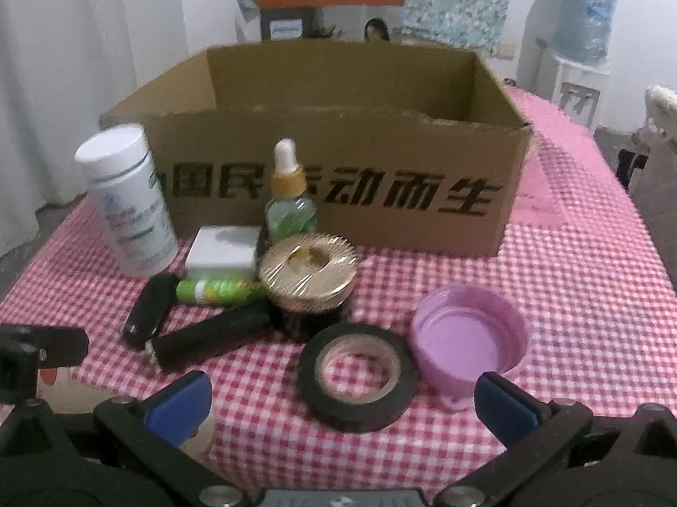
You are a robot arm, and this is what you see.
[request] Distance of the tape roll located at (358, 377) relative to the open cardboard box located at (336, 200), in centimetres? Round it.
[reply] Roughly 13 centimetres.
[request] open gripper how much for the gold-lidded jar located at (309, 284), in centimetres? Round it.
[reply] Roughly 6 centimetres.
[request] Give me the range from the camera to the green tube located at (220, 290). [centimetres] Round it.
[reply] Roughly 27 centimetres.
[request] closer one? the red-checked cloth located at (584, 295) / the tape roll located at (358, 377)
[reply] The tape roll.
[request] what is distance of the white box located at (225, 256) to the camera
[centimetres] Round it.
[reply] Roughly 28 centimetres.
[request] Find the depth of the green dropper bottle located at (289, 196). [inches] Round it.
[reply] Roughly 10 inches.
